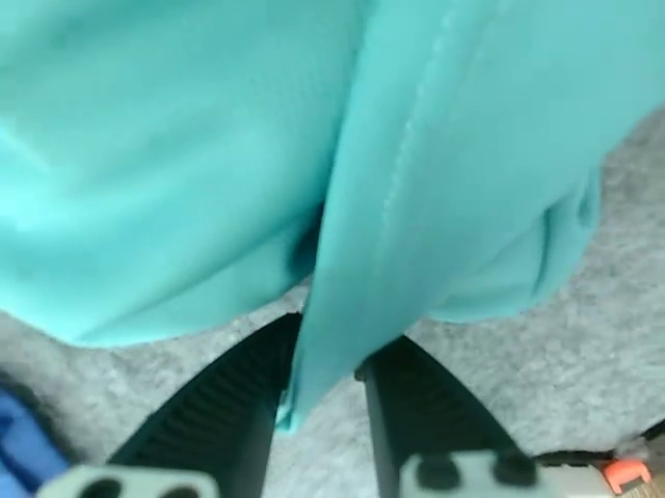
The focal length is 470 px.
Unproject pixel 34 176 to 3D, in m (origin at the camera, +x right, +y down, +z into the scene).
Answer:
(-0.064, -0.016, 0.102)

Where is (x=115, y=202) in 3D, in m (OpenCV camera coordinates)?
(-0.049, -0.011, 0.107)

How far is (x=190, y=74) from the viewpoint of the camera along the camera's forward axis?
0.100 metres

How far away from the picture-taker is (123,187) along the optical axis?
10.6 cm

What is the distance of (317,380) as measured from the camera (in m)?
0.119

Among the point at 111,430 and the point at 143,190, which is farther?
the point at 111,430

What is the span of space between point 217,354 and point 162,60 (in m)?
0.089

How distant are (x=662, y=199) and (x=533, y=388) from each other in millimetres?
83

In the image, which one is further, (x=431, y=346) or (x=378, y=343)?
(x=431, y=346)

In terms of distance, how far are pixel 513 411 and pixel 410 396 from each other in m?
0.110

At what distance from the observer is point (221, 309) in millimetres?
120

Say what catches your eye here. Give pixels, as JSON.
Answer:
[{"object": "teal shirt", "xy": [416, 208]}]

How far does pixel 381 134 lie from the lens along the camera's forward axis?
0.096 meters

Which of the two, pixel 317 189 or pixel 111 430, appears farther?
pixel 111 430

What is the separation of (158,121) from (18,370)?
0.317ft

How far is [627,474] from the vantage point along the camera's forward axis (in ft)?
0.706

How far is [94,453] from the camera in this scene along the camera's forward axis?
0.171 meters

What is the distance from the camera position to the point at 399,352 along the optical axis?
0.371 ft
